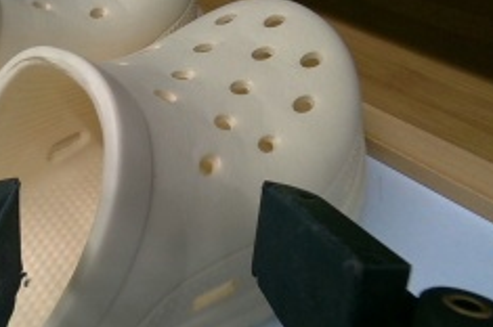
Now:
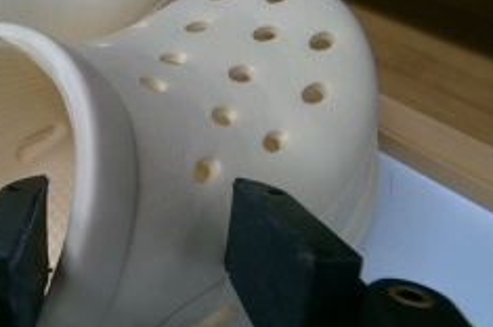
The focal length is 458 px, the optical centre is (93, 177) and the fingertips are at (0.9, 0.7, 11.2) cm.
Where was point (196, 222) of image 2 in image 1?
[201, 206]
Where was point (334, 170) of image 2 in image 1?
[321, 169]
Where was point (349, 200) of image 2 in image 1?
[335, 196]
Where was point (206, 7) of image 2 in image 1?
[212, 31]
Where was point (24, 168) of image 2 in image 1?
[53, 169]
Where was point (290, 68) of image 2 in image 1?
[283, 82]
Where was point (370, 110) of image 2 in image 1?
[353, 118]
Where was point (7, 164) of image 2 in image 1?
[40, 165]
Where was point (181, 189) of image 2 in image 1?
[188, 181]
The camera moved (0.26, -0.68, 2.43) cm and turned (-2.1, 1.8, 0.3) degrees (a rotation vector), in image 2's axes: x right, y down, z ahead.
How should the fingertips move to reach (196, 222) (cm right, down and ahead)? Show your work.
Match in image 1: (201, 206)
Lens distortion: small
With the camera's turn undone = (201, 206) rotated by (2.1, -1.8, -0.3) degrees = (186, 189)
Shift in y = 189 - 222 = -33 px
Pixels from centre = 189 - 177 = 12 px
Depth = (focal length * move down - pixels from centre * move ahead) / shift = (458 * (-0.68) - 12 * 2.43) / (-33) = (-311.44 - 29.16) / (-33) = -340.6 / (-33) = 10.3 cm
Right of the camera = (x - centre x) * depth / focal length = (196 - 93) * 10.3 / 458 = 2.3 cm
Down from the camera = (y - centre y) * depth / focal length = (222 - 177) * 10.3 / 458 = 1.0 cm
From the fingertips = (right, down, depth) - fingertips = (2.3, 1.0, 10.3) - (0.9, 0.7, 11.2) = (1.4, 0.3, -0.9) cm
Between the fingers? yes
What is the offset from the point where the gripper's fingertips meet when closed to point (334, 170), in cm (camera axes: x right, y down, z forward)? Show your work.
Match in image 1: (321, 169)
Lens distortion: small
With the camera's turn undone = (321, 169) rotated by (2.1, -1.8, -0.3) degrees = (304, 151)
Shift in x = 304 - 334 = -30 px
Pixels from centre = 304 - 93 = 211 px
Depth = (focal length * move right - pixels from centre * move ahead) / shift = (458 * 0.26 - 211 * 2.43) / (-30) = (119.08 - 512.73) / (-30) = -393.65 / (-30) = 13.1 cm
Right of the camera = (x - centre x) * depth / focal length = (334 - 93) * 13.1 / 458 = 6.9 cm
Down from the camera = (y - centre y) * depth / focal length = (170 - 177) * 13.1 / 458 = -0.2 cm
From the fingertips = (right, down, depth) - fingertips = (6.9, -0.2, 13.1) - (0.9, 0.7, 11.2) = (6.0, -0.9, 1.9) cm
Between the fingers? no
